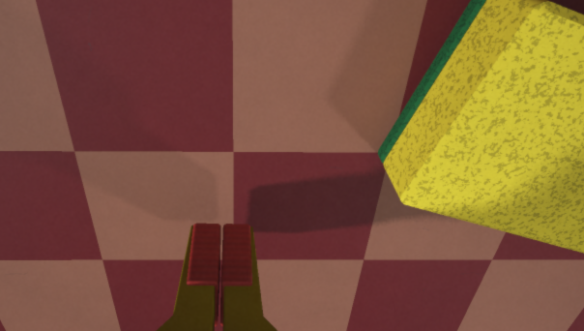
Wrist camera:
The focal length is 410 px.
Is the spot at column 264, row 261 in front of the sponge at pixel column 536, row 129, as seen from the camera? no
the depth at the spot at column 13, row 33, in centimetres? roughly 11.4 centimetres
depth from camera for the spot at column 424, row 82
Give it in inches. roughly 5.3 inches
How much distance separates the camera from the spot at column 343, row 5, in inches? roughly 4.8 inches
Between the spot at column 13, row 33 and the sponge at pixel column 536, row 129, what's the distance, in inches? roughly 6.0 inches
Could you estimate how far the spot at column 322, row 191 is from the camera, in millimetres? roughly 162 millimetres
